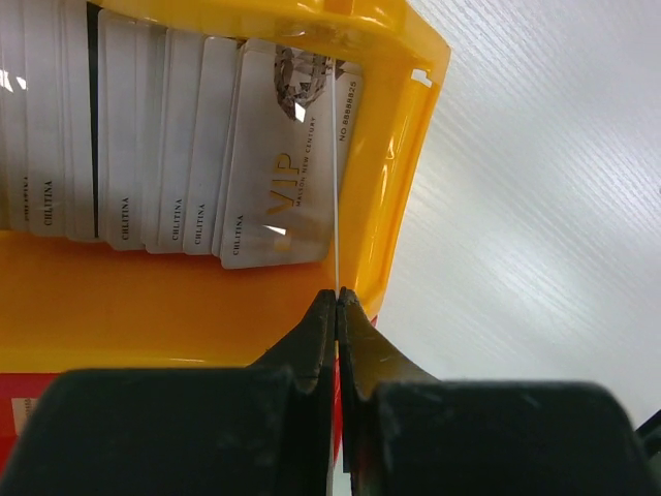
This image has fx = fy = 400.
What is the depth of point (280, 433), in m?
0.036
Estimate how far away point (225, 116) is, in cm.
15.1
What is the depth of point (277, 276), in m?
0.180
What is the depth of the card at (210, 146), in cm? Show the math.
True size ~ 1.1 cm
Edge pixels: (193, 144), (224, 148)
Size in the image = sqrt((224 - 193)**2 + (148 - 144)**2) = 31 px
Distance from the camera = focal length * true size / size in the image = 400 * 1.1 / 31 = 14.2 cm
